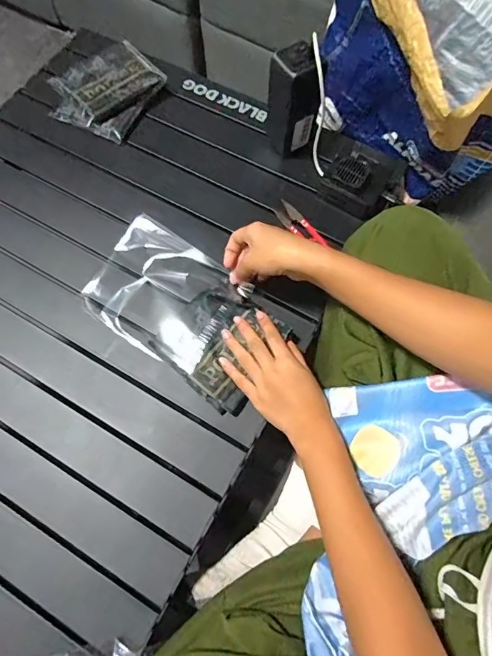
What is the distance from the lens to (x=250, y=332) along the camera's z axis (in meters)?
0.469

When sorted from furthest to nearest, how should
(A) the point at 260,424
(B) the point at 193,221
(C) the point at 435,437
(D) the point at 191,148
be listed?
(D) the point at 191,148 > (B) the point at 193,221 > (A) the point at 260,424 > (C) the point at 435,437

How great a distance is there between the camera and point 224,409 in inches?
17.88

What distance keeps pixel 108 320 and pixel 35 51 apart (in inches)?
56.89

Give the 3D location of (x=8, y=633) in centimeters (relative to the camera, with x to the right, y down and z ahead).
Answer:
(-22.9, 29.5, 38.2)

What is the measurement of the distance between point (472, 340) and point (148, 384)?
0.338 m

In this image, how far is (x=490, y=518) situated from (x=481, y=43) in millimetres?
637

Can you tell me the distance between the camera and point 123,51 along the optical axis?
621mm

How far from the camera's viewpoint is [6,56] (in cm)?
140.4

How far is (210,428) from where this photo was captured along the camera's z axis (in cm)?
45.7

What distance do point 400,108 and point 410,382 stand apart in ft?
1.194

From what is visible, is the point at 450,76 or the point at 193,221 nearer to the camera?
the point at 193,221

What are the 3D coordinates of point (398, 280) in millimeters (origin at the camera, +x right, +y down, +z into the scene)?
(145, -45, 386)

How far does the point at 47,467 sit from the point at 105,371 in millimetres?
120

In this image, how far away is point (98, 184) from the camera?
1.853 ft

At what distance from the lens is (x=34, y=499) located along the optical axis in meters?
0.419

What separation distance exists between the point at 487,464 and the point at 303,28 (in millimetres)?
943

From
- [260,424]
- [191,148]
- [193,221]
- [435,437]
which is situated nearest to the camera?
[435,437]

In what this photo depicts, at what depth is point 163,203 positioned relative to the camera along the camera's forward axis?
559 millimetres

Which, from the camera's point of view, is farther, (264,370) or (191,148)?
(191,148)

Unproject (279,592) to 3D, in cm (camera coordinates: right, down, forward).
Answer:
(3.2, 25.1, 38.2)

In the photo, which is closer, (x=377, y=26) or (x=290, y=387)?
(x=290, y=387)

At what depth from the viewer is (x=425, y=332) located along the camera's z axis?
369 millimetres
